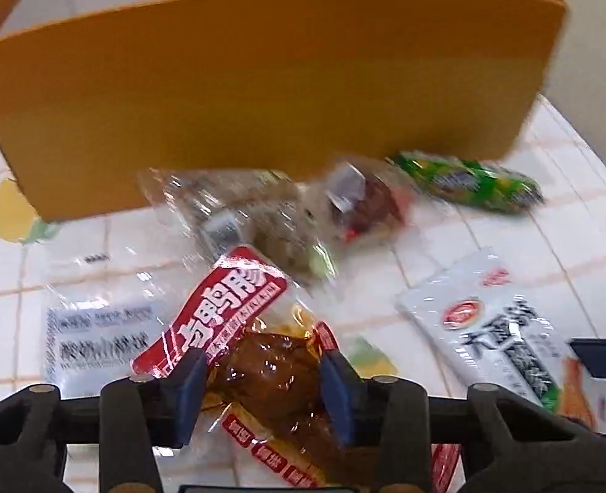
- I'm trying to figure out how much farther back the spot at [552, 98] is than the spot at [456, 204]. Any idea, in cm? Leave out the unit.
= 11.7
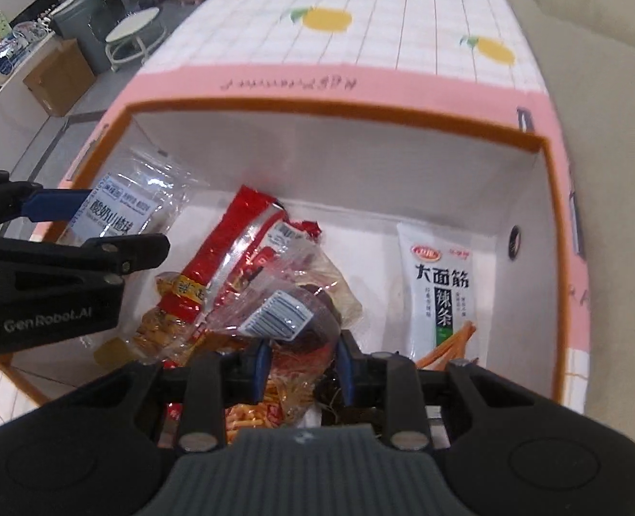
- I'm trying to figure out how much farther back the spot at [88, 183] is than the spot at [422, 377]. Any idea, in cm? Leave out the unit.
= 12.4
